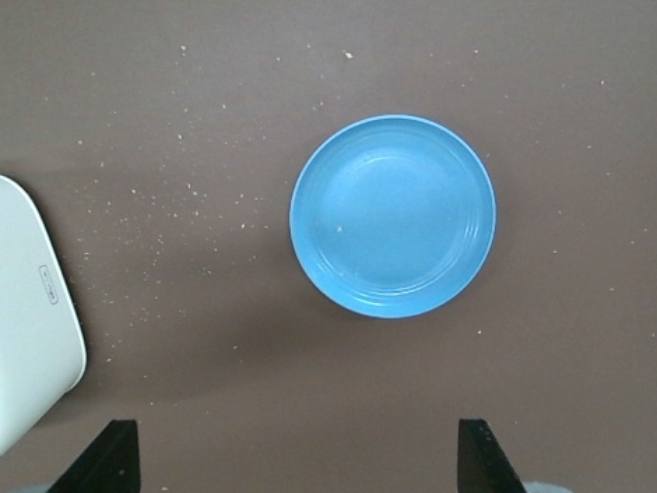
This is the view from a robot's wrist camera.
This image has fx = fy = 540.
Measured across, the blue plate at (393, 200) comes to 196 millimetres.
